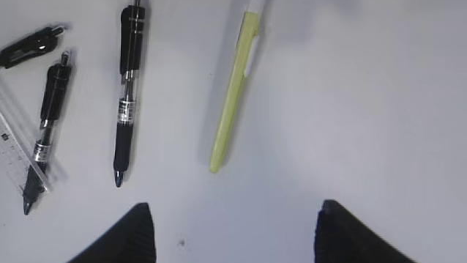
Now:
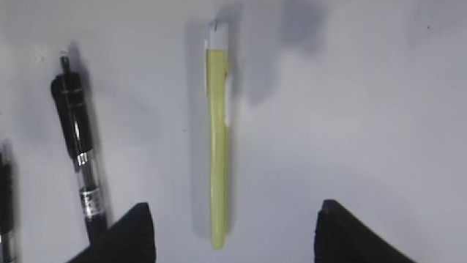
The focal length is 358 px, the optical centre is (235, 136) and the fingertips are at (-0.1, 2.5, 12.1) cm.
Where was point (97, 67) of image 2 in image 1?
[158, 9]
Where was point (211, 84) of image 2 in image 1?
[241, 40]
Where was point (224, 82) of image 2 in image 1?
[251, 41]
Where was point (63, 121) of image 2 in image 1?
[123, 41]
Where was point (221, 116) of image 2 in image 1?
[242, 67]
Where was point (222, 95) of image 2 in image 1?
[247, 51]
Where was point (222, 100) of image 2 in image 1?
[246, 55]
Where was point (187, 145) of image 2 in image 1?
[209, 87]
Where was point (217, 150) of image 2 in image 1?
[231, 95]
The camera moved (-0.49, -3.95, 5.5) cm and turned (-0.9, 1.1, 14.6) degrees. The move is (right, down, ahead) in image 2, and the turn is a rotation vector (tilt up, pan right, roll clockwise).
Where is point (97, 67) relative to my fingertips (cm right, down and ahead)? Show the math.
Match in image 1: (158, 9)
Lens distortion: small
With the camera's turn undone = (158, 9) rotated by (0.9, -1.1, -14.6) degrees = (120, 27)
Disparity in y = 27 - 67 = -40 px
Pixels from centre = 27 - 136 = -109 px
Depth = (focal length * move down - pixels from centre * move ahead) / disparity = (358 * (-3.95) - (-109) * 5.5) / (-40) = (-1414.1 - (-599.5)) / (-40) = -814.6 / (-40) = 20.4 cm
Right of the camera = (x - centre x) * depth / focal length = (97 - 235) * 20.4 / 358 = -7.9 cm
Down from the camera = (y - centre y) * depth / focal length = (67 - 136) * 20.4 / 358 = -3.9 cm
Offset = (right, down, depth) - fingertips = (-7.9, -3.9, 20.4) - (-0.1, 2.5, 12.1) = (-7.8, -6.4, 8.3) cm
Between the fingers? no
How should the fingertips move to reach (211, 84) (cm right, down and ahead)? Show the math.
Match in image 1: (241, 40)
Lens distortion: small
With the camera's turn undone = (241, 40) rotated by (0.9, -1.1, -14.6) degrees = (209, 36)
Disparity in y = 36 - 84 = -48 px
Pixels from centre = 36 - 136 = -100 px
Depth = (focal length * move down - pixels from centre * move ahead) / disparity = (358 * (-3.95) - (-100) * 5.5) / (-48) = (-1414.1 - (-550)) / (-48) = -864.1 / (-48) = 18.0 cm
Right of the camera = (x - centre x) * depth / focal length = (211 - 235) * 18.0 / 358 = -1.2 cm
Down from the camera = (y - centre y) * depth / focal length = (84 - 136) * 18.0 / 358 = -2.6 cm
Offset = (right, down, depth) - fingertips = (-1.2, -2.6, 18.0) - (-0.1, 2.5, 12.1) = (-1.1, -5.1, 5.9) cm
Between the fingers? no
